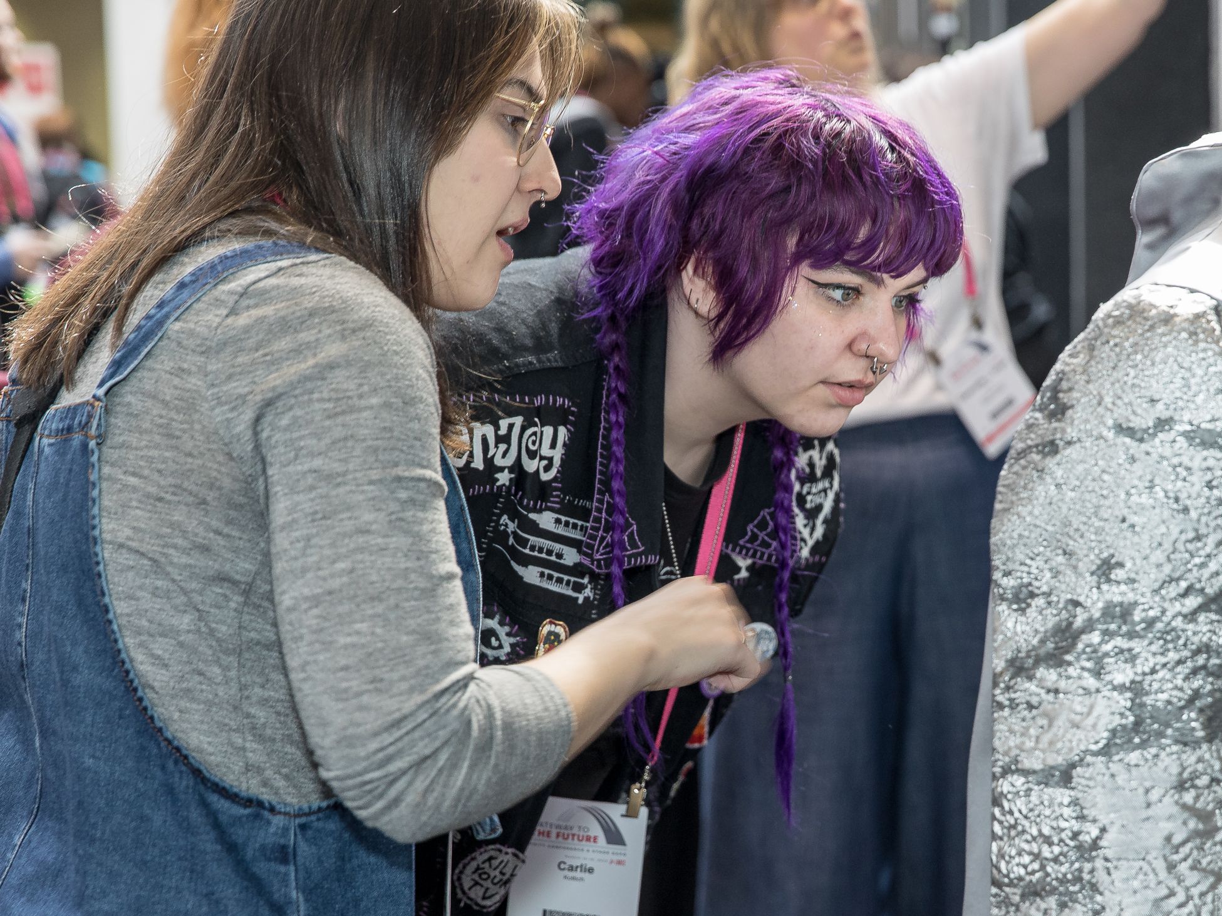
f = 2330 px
Check whether the pink lanyard @ (707, 558) measures more than 0.025 m from side to side. Yes or no? No
